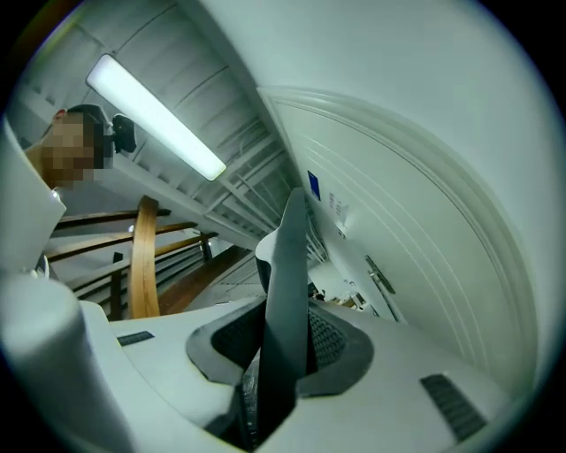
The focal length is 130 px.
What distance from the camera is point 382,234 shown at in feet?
1.854

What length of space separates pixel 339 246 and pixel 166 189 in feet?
7.597

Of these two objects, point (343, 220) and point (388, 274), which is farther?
point (343, 220)

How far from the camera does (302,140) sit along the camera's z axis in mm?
710

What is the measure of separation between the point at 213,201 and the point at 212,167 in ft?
2.307

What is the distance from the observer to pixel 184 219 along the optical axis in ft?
4.169

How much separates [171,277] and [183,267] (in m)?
0.357

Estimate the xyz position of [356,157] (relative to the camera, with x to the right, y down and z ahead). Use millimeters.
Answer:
(267, -267, 423)

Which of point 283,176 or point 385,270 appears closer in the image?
point 385,270

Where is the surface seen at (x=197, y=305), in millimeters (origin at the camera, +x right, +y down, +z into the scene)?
(-1622, 1428, 2054)

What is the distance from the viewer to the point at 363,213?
629mm

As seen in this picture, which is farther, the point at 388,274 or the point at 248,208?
the point at 248,208

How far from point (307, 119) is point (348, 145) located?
0.260 m

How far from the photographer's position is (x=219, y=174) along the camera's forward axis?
1043 mm

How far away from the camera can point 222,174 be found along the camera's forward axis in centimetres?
110.6

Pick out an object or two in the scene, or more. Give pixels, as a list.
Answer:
- dark bar (287, 291)

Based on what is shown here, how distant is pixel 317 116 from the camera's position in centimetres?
44.4

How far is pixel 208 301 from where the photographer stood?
233.7 cm
